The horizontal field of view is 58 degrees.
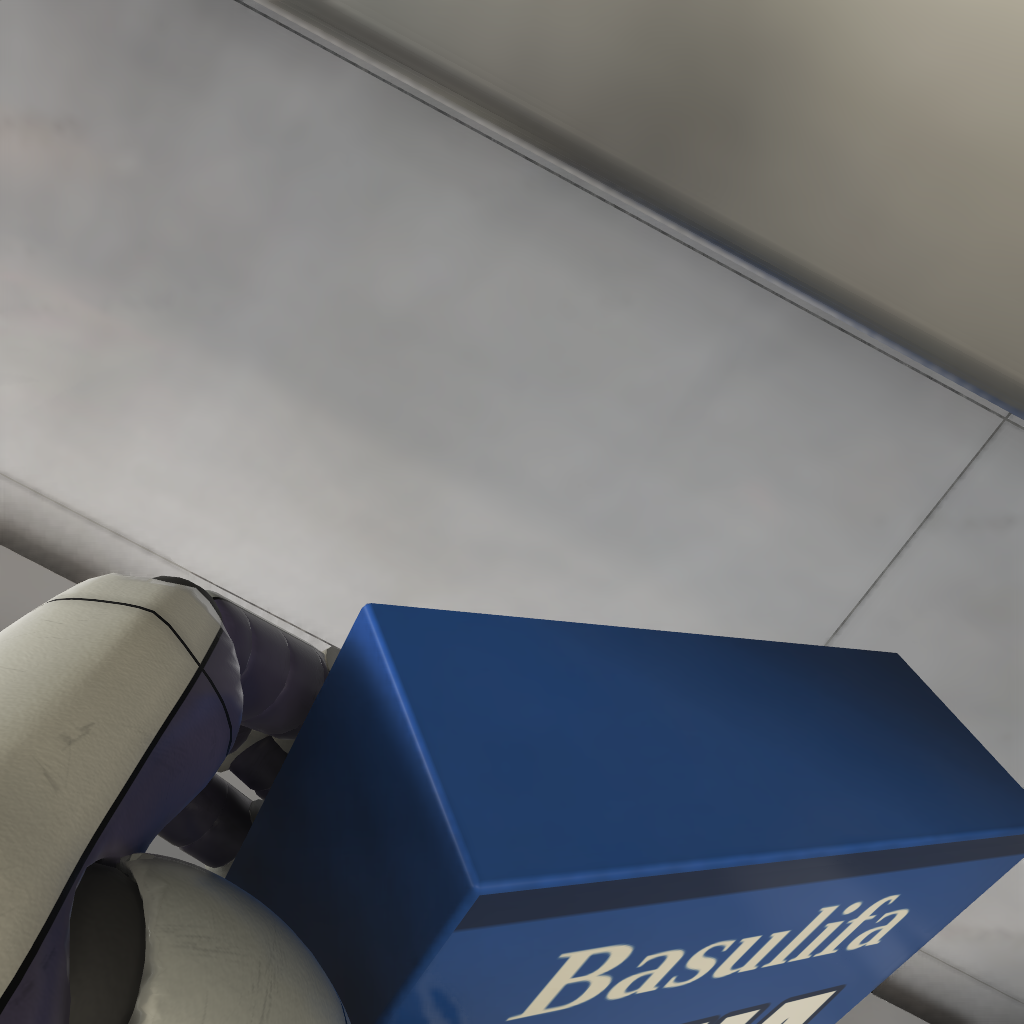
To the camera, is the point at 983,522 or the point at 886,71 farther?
the point at 983,522

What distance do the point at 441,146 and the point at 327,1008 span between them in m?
0.402

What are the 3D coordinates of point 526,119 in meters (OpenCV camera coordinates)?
(0.001, -0.030, 0.071)

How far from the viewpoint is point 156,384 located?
1.662ft

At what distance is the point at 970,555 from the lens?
46.7cm

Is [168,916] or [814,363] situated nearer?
[168,916]

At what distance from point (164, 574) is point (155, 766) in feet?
1.587

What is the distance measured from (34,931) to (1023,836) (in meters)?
0.174

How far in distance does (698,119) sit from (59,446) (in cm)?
54.1

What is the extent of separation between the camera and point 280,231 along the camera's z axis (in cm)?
46.1

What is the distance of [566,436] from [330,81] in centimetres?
20.4

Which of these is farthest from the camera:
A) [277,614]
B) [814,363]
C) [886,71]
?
[277,614]

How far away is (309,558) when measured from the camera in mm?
534

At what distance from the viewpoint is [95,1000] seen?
0.268ft

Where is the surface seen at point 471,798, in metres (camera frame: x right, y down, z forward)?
(-0.005, 0.036, 0.116)

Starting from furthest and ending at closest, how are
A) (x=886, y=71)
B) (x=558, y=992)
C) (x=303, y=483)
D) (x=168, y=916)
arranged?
(x=303, y=483) → (x=558, y=992) → (x=168, y=916) → (x=886, y=71)

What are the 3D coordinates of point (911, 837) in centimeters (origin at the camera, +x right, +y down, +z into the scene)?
(6.8, 5.5, 15.5)

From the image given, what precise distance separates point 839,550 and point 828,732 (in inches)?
12.86

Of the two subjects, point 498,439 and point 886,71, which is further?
point 498,439

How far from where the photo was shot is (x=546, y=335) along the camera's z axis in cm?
45.9

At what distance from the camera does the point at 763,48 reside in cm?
6.6

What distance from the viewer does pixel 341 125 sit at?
0.436m

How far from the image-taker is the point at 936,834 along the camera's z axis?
0.160 m
